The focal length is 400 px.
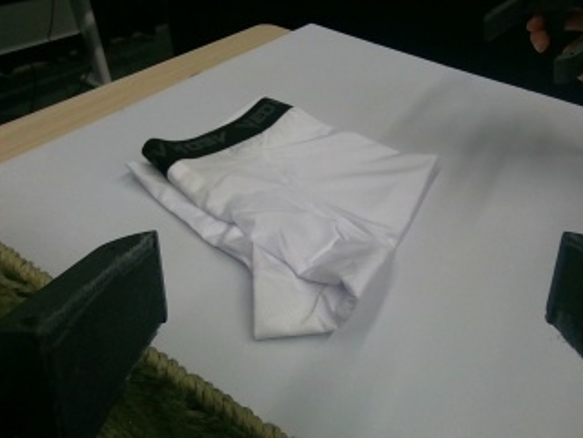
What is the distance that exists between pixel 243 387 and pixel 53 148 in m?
0.310

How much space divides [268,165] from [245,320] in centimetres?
15.9

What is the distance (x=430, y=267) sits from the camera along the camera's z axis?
305 millimetres

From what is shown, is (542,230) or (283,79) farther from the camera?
(283,79)

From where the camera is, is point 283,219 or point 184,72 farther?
point 184,72

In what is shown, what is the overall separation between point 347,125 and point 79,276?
0.418 metres

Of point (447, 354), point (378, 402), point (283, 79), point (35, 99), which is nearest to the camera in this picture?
point (378, 402)

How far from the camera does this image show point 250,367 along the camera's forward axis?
0.242 meters

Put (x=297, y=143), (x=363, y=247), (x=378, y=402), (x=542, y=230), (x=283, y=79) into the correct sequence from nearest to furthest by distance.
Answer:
(x=378, y=402)
(x=363, y=247)
(x=542, y=230)
(x=297, y=143)
(x=283, y=79)

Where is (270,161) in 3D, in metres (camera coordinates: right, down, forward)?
(-0.019, -0.055, 0.377)

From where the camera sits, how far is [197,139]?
1.273 ft

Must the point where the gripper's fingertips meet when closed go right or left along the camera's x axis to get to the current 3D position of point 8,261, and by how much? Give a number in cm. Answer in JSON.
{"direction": "left", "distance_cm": 12.1}

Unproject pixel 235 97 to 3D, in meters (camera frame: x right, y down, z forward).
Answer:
(-0.067, -0.148, 0.488)

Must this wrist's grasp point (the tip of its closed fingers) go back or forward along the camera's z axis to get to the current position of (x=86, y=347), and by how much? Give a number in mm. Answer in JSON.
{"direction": "back", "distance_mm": 50}

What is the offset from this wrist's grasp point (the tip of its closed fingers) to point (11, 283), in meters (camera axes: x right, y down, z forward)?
(-0.124, 0.018, 0.044)

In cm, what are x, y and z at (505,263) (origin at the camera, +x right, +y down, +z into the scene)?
(17.6, 3.7, 31.1)

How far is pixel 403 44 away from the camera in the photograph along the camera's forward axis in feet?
3.546

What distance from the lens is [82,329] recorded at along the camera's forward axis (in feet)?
0.199

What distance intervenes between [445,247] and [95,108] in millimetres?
427

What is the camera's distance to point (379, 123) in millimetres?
462

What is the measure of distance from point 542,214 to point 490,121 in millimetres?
170

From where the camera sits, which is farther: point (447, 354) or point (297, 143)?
point (297, 143)

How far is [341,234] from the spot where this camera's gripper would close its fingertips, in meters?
0.198

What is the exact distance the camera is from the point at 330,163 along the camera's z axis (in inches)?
15.12

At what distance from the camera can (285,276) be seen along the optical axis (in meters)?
0.293

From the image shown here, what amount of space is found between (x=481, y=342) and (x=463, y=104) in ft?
1.163

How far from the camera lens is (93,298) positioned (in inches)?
2.48
